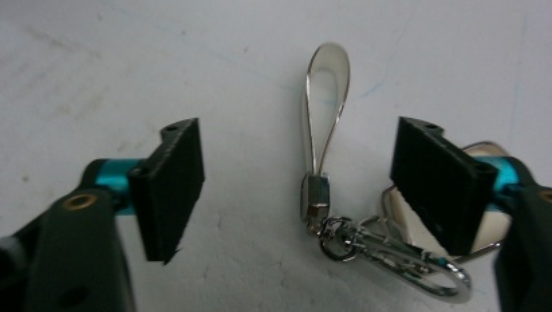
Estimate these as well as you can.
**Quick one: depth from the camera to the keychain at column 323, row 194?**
approximately 4.3 in

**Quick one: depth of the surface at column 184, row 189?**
approximately 3.4 in

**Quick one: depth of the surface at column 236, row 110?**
approximately 5.6 in

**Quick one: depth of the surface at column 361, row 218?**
approximately 4.8 in

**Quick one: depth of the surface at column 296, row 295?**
approximately 4.2 in

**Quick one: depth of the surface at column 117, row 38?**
approximately 6.3 in

